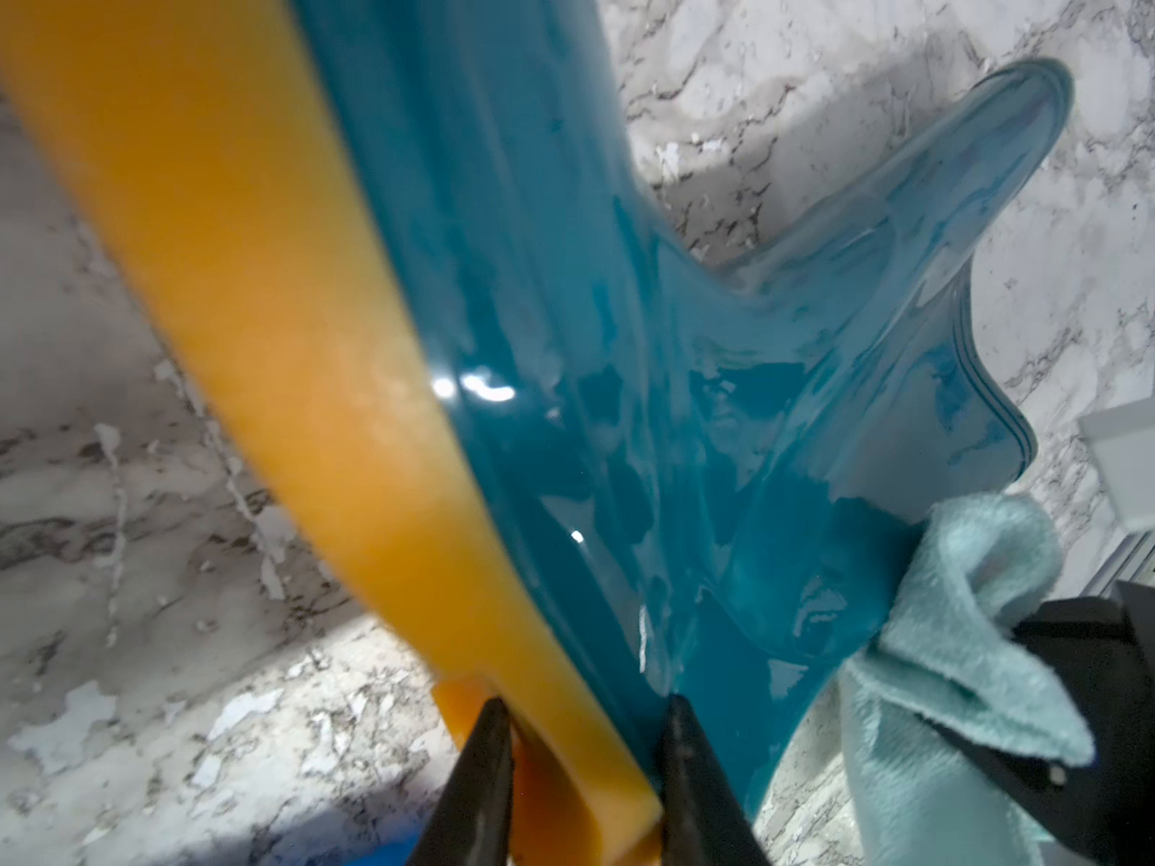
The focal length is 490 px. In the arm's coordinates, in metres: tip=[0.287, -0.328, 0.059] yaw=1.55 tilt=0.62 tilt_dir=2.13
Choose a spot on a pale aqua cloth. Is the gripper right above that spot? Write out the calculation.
Pale aqua cloth: pixel (961, 639)
Spot straight below the gripper: (487, 616)
Offset right in the picture ≈ 0.127 m
Offset up in the picture ≈ -0.013 m
Picture right, in the arm's axes = (cos(yaw), sin(yaw)) = (cos(1.55), sin(1.55)) = (0.021, 1.000)
Picture up, in the arm's axes = (-sin(yaw), cos(yaw)) = (-1.000, 0.021)
Move = offset right * picture right + offset up * picture up = 0.127 * (0.021, 1.000) + (-0.013) * (-1.000, 0.021) = (0.016, 0.127) m
Target = tip + move = (0.287, -0.328) + (0.016, 0.127) = (0.303, -0.201) m
Distance to move = sqrt(0.016^2 + 0.127^2) = 0.128 m
Lined up (within 0.02 m)? 0.128 >= 0.02, so no
